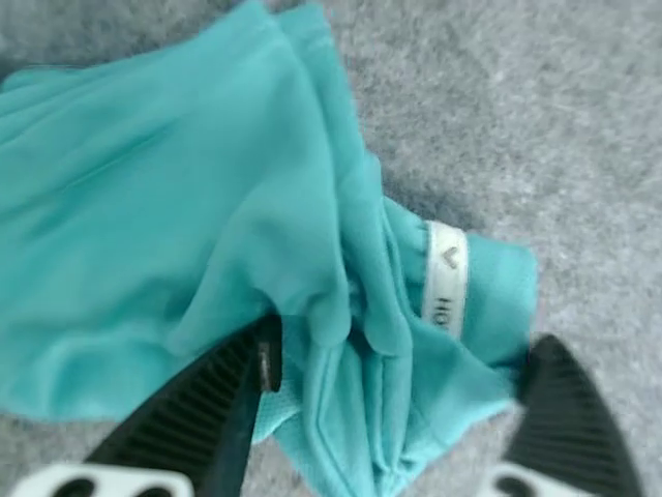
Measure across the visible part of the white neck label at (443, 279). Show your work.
Actual span ~ 1.1 cm
Opposite edges: (427, 279), (467, 281)
Span in pixels = sqrt((467 - 427)**2 + (281 - 279)**2) = 40 px
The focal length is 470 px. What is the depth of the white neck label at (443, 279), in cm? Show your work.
Depth = focal length * actual span / span in pixels = 470 * 1.1 / 40 = 12.9 cm
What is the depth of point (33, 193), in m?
0.122
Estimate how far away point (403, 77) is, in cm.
14.6
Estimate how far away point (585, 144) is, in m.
0.151
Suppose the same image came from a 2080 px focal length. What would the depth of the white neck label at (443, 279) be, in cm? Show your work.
Depth = focal length * actual span / span in pixels = 2080 * 1.1 / 40 = 57.2 cm
